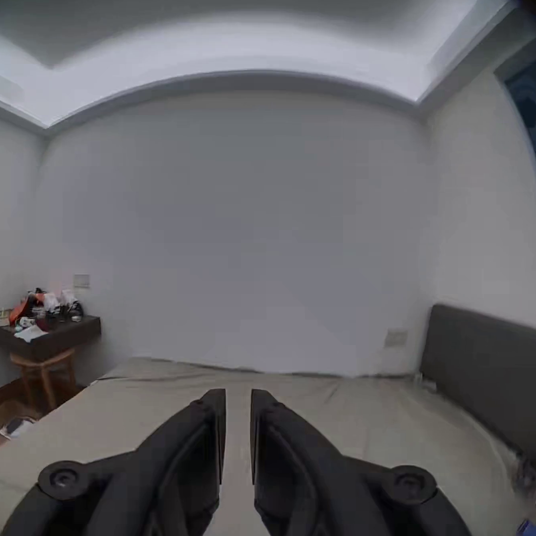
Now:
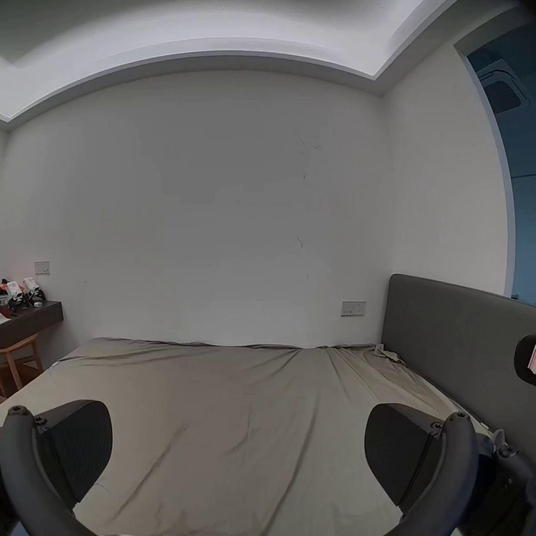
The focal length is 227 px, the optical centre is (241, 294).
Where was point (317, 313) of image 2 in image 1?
[362, 342]
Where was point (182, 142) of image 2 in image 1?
[235, 165]
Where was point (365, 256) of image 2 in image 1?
[409, 286]
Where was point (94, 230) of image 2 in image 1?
[140, 248]
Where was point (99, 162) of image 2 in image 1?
[147, 178]
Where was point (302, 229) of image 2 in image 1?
[353, 259]
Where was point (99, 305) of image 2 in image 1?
[142, 324]
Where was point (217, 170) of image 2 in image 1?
[271, 195]
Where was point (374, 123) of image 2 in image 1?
[418, 151]
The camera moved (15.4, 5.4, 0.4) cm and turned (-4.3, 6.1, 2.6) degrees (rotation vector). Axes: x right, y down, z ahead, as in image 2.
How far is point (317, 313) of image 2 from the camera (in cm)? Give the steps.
In image 1: (362, 342)
Lens distortion: too large to triangulate
Estimated depth: about 134.8 cm
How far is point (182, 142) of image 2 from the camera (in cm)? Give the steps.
In image 1: (235, 165)
Lens distortion: too large to triangulate
Estimated depth: about 113.1 cm
